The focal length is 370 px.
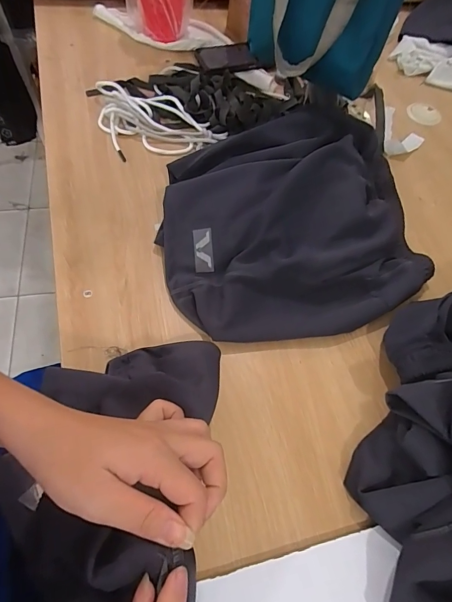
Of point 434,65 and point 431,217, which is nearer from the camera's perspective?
point 431,217

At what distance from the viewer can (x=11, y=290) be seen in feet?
4.29

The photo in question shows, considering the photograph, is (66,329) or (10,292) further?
(10,292)

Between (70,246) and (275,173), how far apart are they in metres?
0.30

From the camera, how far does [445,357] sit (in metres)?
0.41

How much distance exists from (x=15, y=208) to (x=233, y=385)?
144.0 cm

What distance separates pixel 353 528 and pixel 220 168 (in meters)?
0.45

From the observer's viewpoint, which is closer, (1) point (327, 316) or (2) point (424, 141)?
(1) point (327, 316)

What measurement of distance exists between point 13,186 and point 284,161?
1430mm

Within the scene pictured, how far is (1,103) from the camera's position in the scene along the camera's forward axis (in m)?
1.09

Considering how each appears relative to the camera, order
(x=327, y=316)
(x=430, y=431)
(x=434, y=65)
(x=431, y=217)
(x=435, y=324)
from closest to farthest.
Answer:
(x=430, y=431) → (x=435, y=324) → (x=327, y=316) → (x=431, y=217) → (x=434, y=65)

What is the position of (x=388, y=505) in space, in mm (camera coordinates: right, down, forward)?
(159, 201, 359)

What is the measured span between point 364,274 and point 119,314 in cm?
32.3

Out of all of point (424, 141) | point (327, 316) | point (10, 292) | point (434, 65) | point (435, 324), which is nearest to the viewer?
point (435, 324)

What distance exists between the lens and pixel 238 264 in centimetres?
47.8

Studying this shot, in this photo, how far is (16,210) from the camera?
147.6cm

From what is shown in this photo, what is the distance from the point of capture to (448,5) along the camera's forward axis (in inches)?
33.94

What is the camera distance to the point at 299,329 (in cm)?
46.2

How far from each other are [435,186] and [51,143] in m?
0.64

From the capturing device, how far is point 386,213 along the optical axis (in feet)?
1.64

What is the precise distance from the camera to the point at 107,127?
2.048 ft

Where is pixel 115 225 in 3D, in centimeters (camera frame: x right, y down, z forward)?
(-16.3, -11.1, 53.7)

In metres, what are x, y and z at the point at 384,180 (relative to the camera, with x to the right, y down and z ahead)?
(0.252, -0.192, 0.582)
